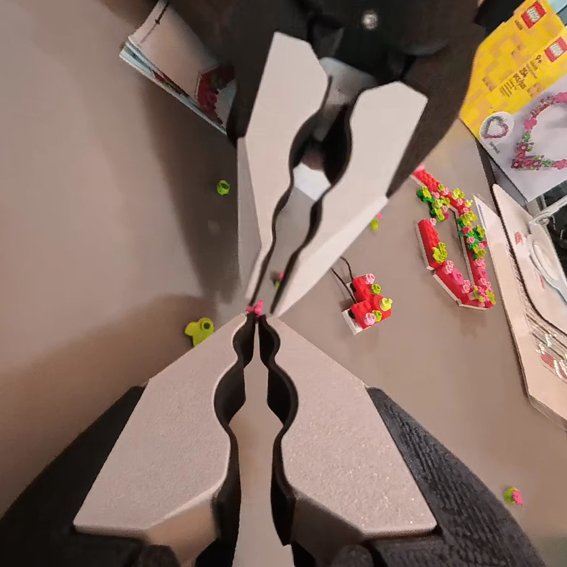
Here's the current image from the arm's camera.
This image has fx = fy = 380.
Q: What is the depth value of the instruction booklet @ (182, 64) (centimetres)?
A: 26.5 cm
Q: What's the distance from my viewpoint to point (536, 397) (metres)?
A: 0.354 m
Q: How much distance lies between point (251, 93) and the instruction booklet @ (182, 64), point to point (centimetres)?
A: 13.3 cm
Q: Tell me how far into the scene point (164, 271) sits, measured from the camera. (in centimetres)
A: 17.6 cm
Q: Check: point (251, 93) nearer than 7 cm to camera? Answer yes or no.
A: no
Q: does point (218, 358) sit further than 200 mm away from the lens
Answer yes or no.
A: no
